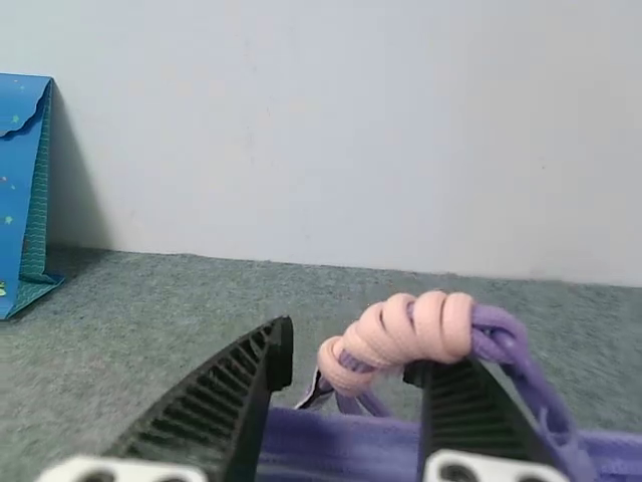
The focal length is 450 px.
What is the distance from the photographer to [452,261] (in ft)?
1.62

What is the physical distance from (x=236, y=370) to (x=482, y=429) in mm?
52

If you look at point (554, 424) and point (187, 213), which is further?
point (187, 213)

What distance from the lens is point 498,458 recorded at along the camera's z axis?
0.08 metres

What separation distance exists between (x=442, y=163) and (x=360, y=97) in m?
0.10

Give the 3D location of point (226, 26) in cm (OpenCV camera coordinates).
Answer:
(-9.8, -20.1, 42.4)

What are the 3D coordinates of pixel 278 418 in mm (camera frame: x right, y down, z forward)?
(-14, 48, 124)

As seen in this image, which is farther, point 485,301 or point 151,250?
point 151,250

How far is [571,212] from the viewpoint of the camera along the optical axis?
0.44 m

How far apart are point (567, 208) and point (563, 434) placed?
0.38 m

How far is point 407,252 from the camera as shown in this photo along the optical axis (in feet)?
1.64

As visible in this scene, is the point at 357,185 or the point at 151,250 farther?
the point at 151,250

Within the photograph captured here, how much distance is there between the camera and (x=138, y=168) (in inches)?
20.84

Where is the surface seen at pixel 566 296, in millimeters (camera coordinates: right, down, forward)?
(230, 54, 443)

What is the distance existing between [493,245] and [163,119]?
37.6 centimetres

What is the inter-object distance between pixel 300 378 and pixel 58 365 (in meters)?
0.23

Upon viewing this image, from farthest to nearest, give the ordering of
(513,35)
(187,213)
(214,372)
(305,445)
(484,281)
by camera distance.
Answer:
(187,213)
(484,281)
(513,35)
(305,445)
(214,372)

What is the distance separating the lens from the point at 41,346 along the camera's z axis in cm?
45.3

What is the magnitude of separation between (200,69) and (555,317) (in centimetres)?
41.7

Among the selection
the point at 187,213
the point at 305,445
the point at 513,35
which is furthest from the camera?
the point at 187,213

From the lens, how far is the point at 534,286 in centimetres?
45.9

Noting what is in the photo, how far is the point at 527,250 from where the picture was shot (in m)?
0.47

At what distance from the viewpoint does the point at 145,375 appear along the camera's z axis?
40.9 cm
